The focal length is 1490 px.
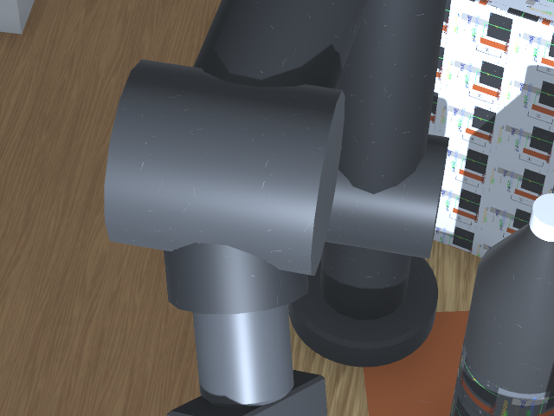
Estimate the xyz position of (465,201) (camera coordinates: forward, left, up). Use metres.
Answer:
(1.344, -0.169, 0.006)

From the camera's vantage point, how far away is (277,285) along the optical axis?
0.785 metres

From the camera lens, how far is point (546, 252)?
3.355 feet

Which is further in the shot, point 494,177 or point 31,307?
point 31,307

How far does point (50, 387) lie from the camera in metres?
2.126

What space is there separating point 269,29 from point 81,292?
1.494 metres

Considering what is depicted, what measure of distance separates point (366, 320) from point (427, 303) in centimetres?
5.7

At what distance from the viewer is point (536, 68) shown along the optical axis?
3.926 feet

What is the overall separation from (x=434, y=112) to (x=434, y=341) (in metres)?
0.205

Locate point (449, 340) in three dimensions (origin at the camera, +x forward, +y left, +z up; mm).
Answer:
(1325, -153, -117)

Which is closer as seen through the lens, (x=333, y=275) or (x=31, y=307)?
(x=333, y=275)

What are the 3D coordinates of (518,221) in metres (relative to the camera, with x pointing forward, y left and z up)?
(1.330, -0.215, -0.012)

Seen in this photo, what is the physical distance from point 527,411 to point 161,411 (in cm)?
105.3

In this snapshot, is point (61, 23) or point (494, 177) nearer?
point (494, 177)

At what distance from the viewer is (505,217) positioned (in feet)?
4.380

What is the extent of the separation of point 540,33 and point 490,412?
29.7cm

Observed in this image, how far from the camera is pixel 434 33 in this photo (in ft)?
3.541

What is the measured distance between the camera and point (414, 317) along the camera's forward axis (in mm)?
1297

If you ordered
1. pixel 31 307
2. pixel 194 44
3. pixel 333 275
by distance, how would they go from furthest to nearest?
pixel 194 44
pixel 31 307
pixel 333 275

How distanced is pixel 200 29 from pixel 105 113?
259mm

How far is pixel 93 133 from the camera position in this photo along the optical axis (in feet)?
8.055

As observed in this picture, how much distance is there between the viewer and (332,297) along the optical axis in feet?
4.238

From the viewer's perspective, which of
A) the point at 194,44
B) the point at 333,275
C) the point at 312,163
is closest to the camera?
the point at 312,163
